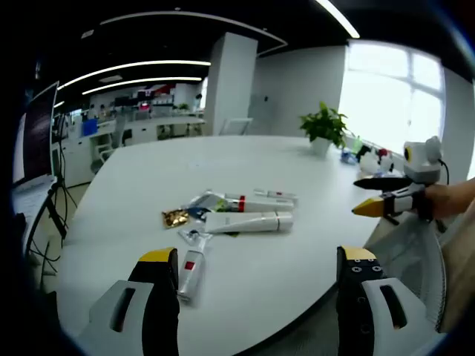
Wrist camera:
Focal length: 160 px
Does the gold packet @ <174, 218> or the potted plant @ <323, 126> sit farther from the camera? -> That's the potted plant.
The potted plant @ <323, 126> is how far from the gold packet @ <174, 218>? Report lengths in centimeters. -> Just about 100 centimeters.
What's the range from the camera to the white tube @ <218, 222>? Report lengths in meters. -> Approximately 0.32 meters.
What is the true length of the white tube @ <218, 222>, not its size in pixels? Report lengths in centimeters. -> I make the white tube @ <218, 222> about 19 centimeters.
